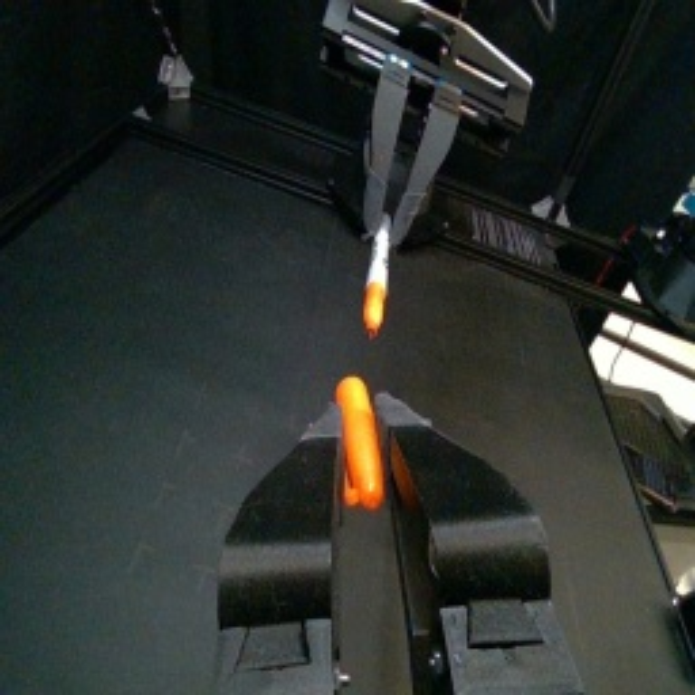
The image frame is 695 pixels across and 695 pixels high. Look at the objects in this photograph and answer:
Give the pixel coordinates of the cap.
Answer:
[357,446]

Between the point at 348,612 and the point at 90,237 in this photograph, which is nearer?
the point at 348,612

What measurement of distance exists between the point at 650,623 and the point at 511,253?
48.6 cm

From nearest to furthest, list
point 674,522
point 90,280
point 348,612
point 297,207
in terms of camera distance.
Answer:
point 348,612 → point 90,280 → point 297,207 → point 674,522

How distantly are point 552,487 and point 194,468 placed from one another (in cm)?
36.4

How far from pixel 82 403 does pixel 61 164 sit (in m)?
0.311

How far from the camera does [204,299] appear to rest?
0.486m

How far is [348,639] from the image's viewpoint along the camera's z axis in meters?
0.315

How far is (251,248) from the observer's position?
56.5cm

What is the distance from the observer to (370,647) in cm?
31.6

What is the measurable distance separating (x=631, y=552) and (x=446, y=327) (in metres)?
0.277

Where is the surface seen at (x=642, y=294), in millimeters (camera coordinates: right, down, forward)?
(522, -77, 742)

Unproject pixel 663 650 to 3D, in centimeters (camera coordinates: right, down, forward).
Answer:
(28.2, 19.9, 37.5)

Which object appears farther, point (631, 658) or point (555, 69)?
point (555, 69)

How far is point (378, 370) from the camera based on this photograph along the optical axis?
1.610ft

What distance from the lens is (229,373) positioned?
43.3 cm

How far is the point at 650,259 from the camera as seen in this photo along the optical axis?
2.526 ft

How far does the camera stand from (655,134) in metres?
0.743
